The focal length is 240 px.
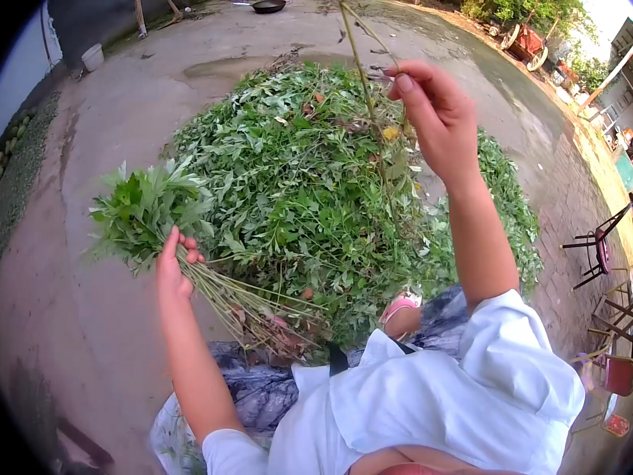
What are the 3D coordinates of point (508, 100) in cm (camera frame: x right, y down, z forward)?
(170.7, -125.2, 140.3)

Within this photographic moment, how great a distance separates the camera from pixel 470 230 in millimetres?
218

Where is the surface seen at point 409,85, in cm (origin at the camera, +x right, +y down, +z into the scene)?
(7.0, -11.9, 15.3)

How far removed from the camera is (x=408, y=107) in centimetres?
16.5

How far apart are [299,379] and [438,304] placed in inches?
16.07

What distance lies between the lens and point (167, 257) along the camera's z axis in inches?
12.28

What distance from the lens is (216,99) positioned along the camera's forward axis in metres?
1.036

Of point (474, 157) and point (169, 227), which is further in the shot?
point (169, 227)

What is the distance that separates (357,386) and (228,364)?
0.831ft

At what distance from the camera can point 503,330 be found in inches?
7.53

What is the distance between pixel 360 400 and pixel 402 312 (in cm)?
52.9

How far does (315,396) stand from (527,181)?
1655 millimetres

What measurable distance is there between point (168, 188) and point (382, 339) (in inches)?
17.54

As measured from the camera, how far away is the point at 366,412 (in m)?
0.211

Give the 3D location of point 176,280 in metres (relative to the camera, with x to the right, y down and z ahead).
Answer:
(-0.210, 0.065, 0.315)

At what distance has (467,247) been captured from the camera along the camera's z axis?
0.788 feet

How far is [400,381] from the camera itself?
0.747ft

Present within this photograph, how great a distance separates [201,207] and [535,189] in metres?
1.741

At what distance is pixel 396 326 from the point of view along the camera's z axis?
0.718 m
